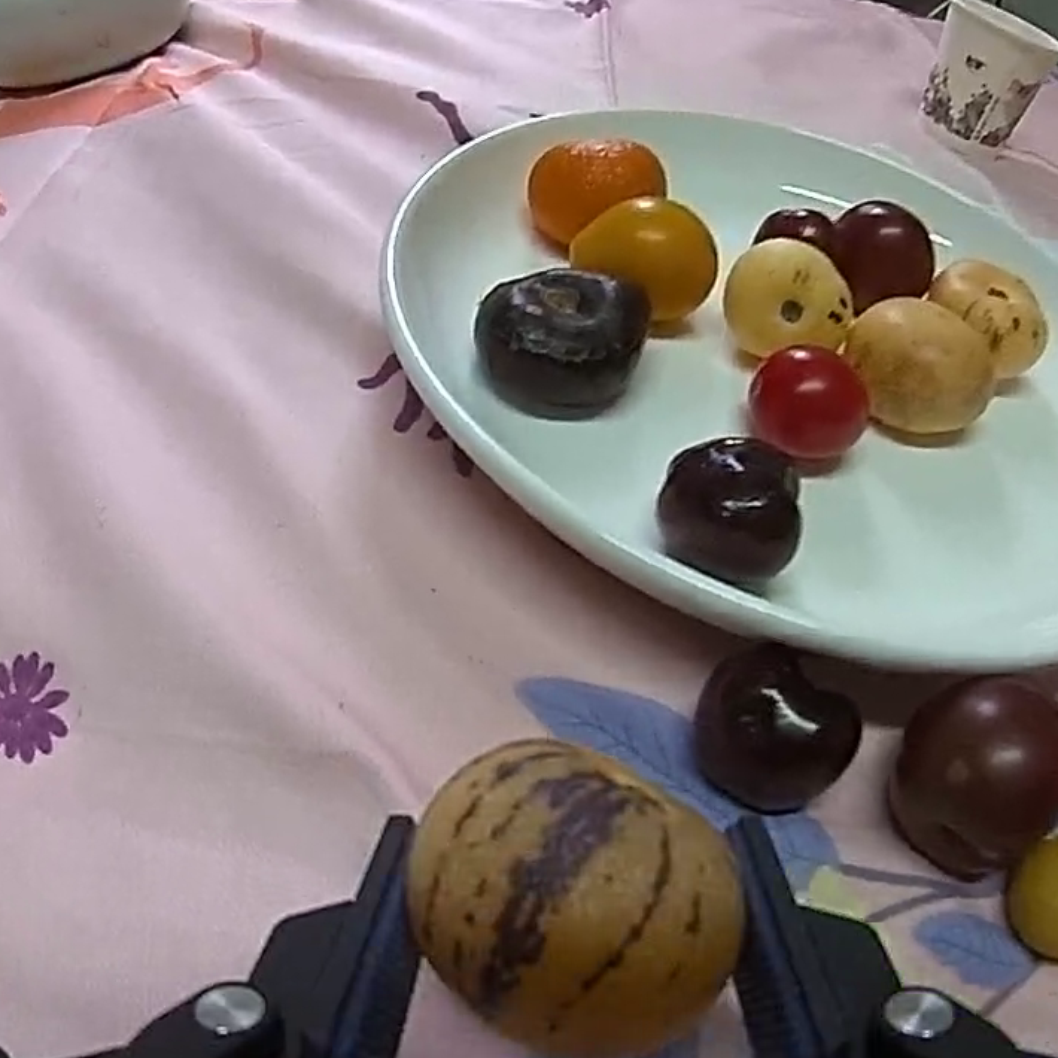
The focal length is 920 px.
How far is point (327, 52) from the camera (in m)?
0.386
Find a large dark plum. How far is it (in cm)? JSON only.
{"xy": [985, 775], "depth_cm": 16.0}
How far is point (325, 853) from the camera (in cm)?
16.3
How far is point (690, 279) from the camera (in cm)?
25.0
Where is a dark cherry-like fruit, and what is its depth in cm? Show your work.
Location: (777, 726)
Opposite edges: (705, 682), (832, 783)
Apparent size = √((832 − 705)² + (783 − 682)²) = 162 px
Real size ≈ 3.3 cm
Distance from the camera = focal length × real size / apparent size = 920 × 3.3 / 162 = 18.7 cm
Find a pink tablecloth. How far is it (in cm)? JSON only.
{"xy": [6, 435], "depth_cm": 21.5}
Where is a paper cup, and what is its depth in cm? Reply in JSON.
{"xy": [993, 70], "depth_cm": 39.3}
